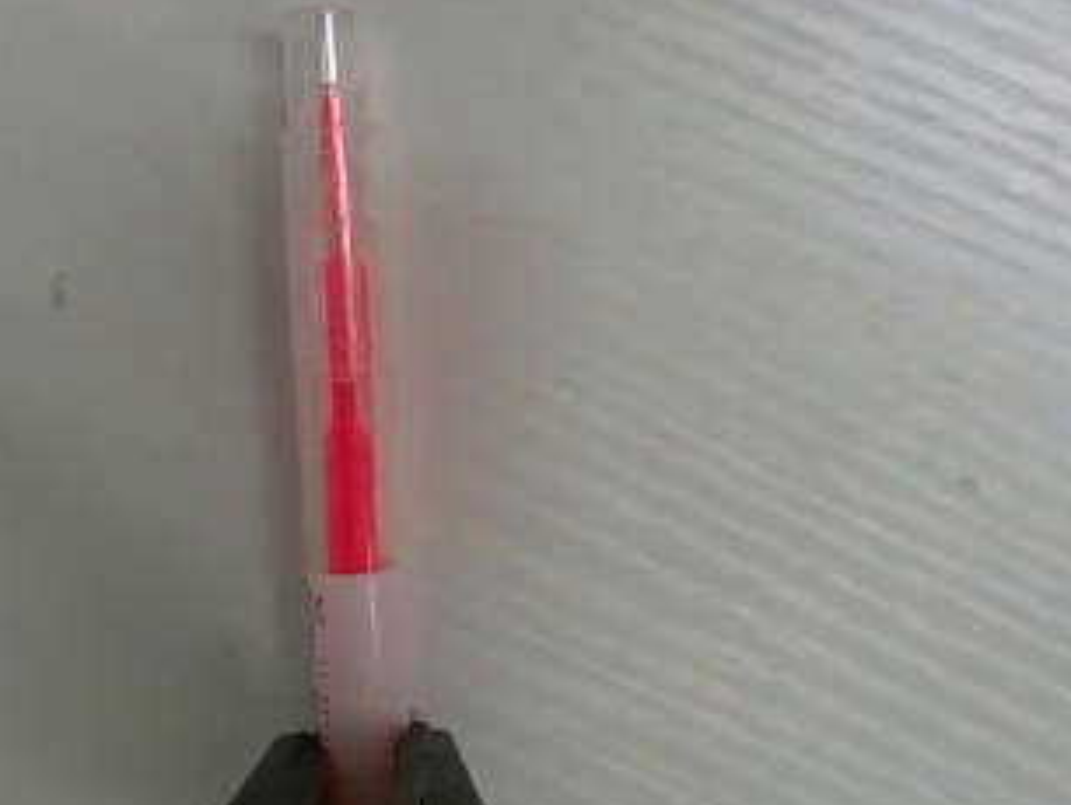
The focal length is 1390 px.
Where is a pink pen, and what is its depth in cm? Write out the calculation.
Location: (362, 680)
Edges: (315, 695), (406, 690)
Span in the image = sqrt((406 - 315)^2 + (695 - 690)^2) = 91 px
Real span ≈ 1.0 cm
Distance from the camera = focal length * real span / span in the image = 1390 * 1.0 / 91 = 15.3 cm
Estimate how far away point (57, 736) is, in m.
0.159
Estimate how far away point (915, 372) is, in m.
0.142
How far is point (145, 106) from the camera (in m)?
0.140
